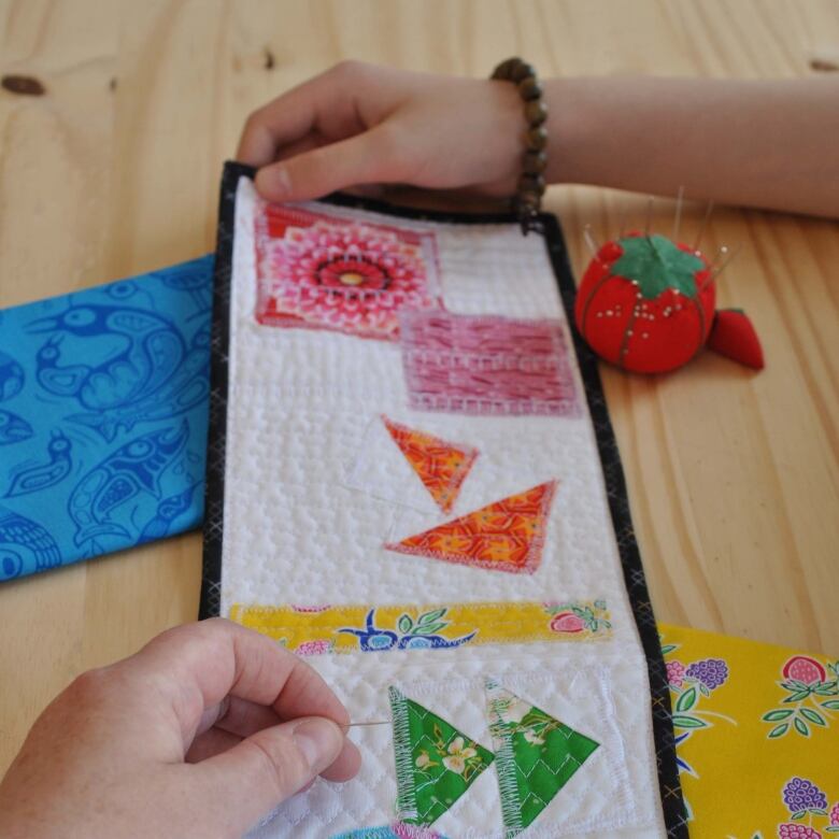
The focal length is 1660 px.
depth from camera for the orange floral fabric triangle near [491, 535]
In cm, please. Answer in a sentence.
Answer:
Looking through the camera, the orange floral fabric triangle near [491, 535] is about 59.0cm away.
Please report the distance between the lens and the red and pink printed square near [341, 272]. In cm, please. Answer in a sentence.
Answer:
In this image, the depth of the red and pink printed square near [341, 272] is roughly 67.7cm.
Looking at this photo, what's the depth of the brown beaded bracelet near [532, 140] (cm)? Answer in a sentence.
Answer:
The brown beaded bracelet near [532, 140] appears at a camera distance of 70.2cm.
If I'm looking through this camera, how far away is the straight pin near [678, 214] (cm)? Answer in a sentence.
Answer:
The straight pin near [678, 214] appears at a camera distance of 72.5cm.
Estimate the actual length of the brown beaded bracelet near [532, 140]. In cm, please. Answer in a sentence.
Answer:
At its longest, the brown beaded bracelet near [532, 140] measures roughly 7.2cm.
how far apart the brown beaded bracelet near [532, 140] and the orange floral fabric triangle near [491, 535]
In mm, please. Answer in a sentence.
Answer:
The actual distance between the brown beaded bracelet near [532, 140] and the orange floral fabric triangle near [491, 535] is close to 196mm.
